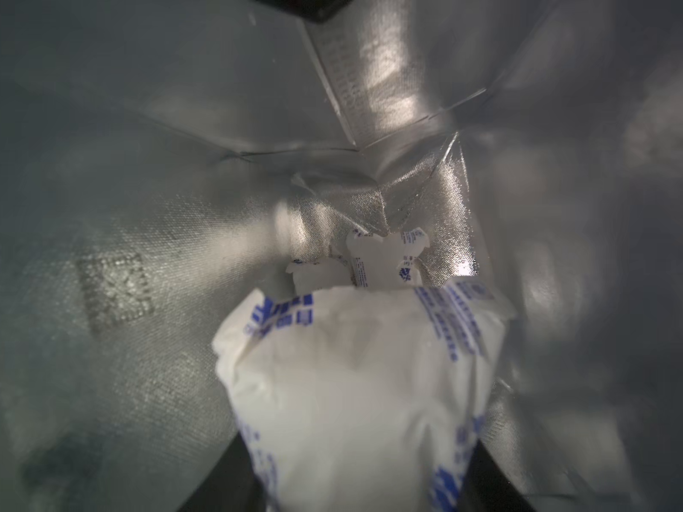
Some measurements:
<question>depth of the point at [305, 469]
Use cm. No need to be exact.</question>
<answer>Roughly 6 cm.</answer>
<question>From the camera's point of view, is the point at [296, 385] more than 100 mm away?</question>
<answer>no</answer>
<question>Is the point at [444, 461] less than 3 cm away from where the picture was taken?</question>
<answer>no</answer>
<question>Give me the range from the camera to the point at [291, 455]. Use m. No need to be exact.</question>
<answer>Around 0.06 m.</answer>
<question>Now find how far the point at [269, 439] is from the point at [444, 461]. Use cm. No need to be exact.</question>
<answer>Estimated: 4 cm.</answer>
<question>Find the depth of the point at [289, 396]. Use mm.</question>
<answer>The point at [289, 396] sits about 64 mm away.</answer>
